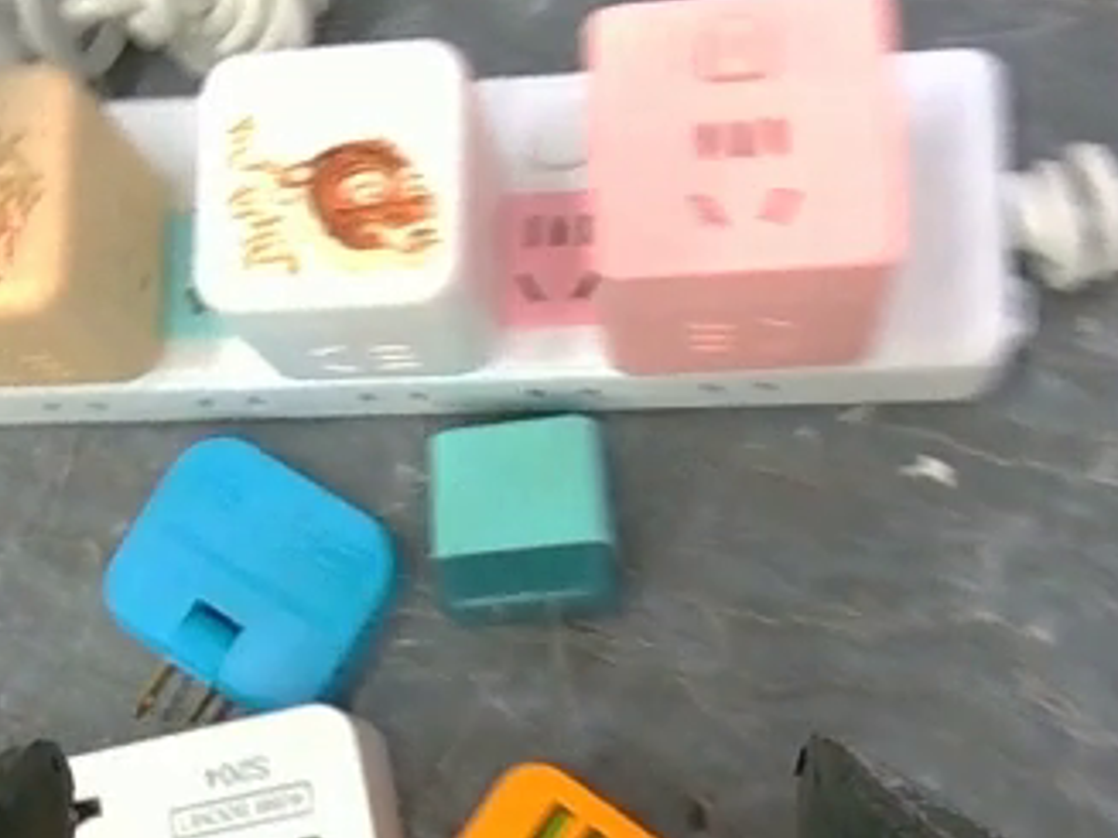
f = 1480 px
Q: In the camera image, which way does the gripper travel when it goes straight from the teal charger seen at (528, 562) over to the blue plug seen at (254, 566): left or right?
A: Left
Q: If this image were mirrored left-to-right, would the blue plug seen at (254, 566) then be to the left or right of the teal charger seen at (528, 562)?
A: Right
